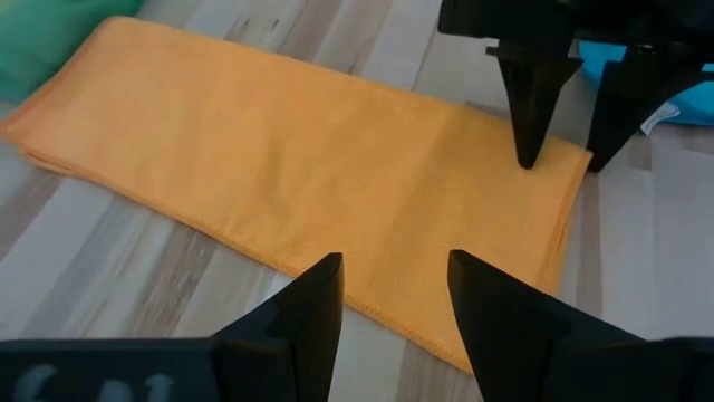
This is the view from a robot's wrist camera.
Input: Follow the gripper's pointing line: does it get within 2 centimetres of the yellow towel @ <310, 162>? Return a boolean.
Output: False
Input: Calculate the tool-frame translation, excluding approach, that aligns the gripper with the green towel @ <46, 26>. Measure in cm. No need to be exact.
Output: Left: 24 centimetres, up: 9 centimetres.
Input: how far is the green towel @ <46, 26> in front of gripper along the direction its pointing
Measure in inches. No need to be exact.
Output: 8 inches.
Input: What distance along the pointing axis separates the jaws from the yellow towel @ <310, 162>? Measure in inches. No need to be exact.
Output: 6 inches.
